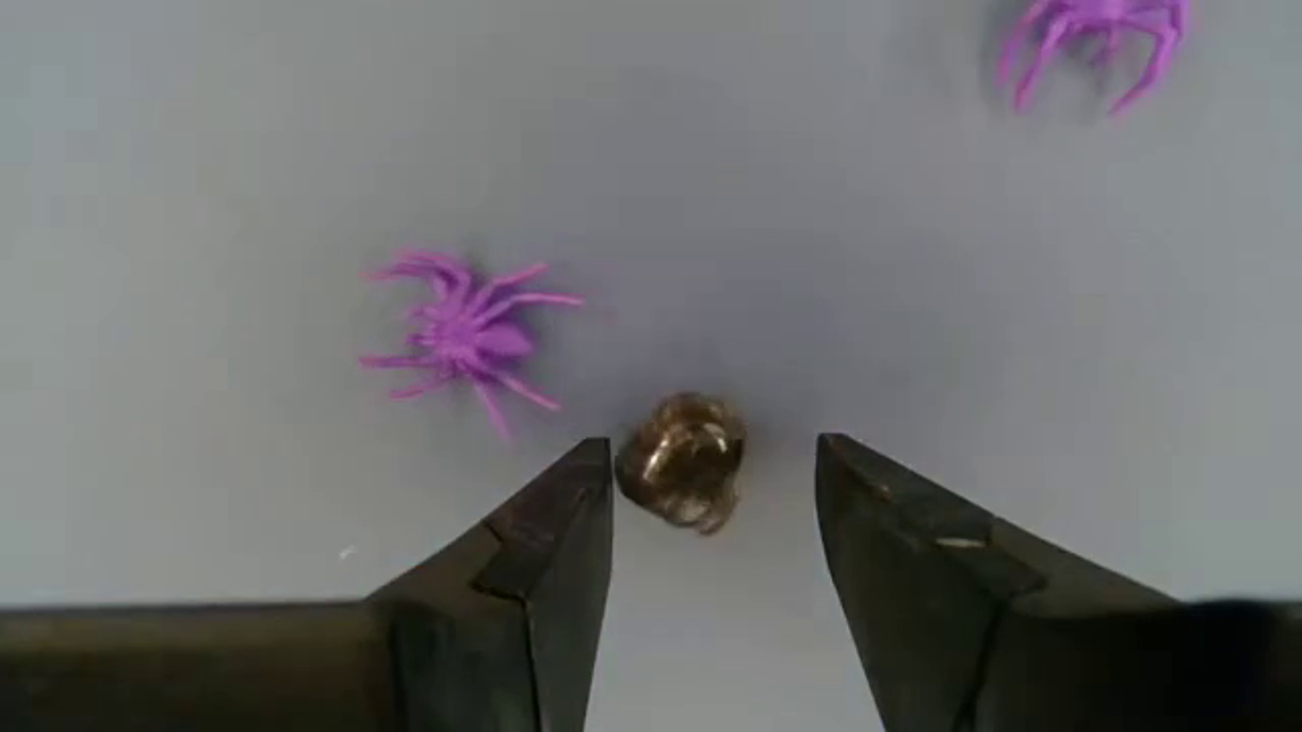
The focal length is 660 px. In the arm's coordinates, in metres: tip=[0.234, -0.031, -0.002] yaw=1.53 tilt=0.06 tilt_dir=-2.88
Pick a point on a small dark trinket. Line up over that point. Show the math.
Small dark trinket: pixel (682, 458)
Spot straight below the gripper: (709, 479)
Offset right in the image ≈ -0.004 m
Offset up in the image ≈ 0.006 m
Image right, in the arm's axes = (cos(yaw), sin(yaw)) = (cos(1.53), sin(1.53)) = (0.041, 0.999)
Image up, in the arm's axes = (-sin(yaw), cos(yaw)) = (-0.999, 0.041)
Move = offset right · image right + offset up · image up = -0.004 · (0.041, 0.999) + 0.006 · (-0.999, 0.041) = (-0.006, -0.004) m
New position = tip + move = (0.234, -0.031) + (-0.006, -0.004) = (0.228, -0.035) m
Length of the move = √((-0.006)² + (-0.004)²) = 0.007 m
Already lined up (within 0.02 m)? 0.007 < 0.02, so yes
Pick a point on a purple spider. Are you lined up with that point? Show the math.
Purple spider: pixel (466, 332)
Spot straight below the gripper: (709, 479)
Offset right in the image ≈ -0.038 m
Offset up in the image ≈ 0.024 m
Image right, in the arm's axes = (cos(yaw), sin(yaw)) = (cos(1.53), sin(1.53)) = (0.041, 0.999)
Image up, in the arm's axes = (-sin(yaw), cos(yaw)) = (-0.999, 0.041)
Move = offset right · image right + offset up · image up = -0.038 · (0.041, 0.999) + 0.024 · (-0.999, 0.041) = (-0.026, -0.037) m
New position = tip + move = (0.234, -0.031) + (-0.026, -0.037) = (0.208, -0.068) m
Length of the move = √((-0.026)² + (-0.037)²) = 0.045 m
Lined up (within 0.02 m)? 0.045 ≥ 0.02, so no
